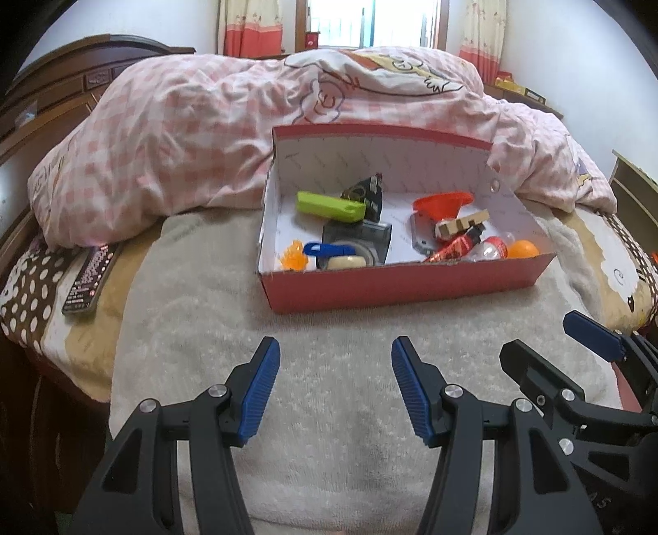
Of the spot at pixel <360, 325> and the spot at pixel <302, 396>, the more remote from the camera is the spot at pixel <360, 325>.
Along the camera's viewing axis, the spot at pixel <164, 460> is 5 centimetres out.
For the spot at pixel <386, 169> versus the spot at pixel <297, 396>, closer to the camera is the spot at pixel <297, 396>.
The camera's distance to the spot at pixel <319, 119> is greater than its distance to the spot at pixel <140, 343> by 12 centimetres.
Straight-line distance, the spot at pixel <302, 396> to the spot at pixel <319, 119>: 32 centimetres.
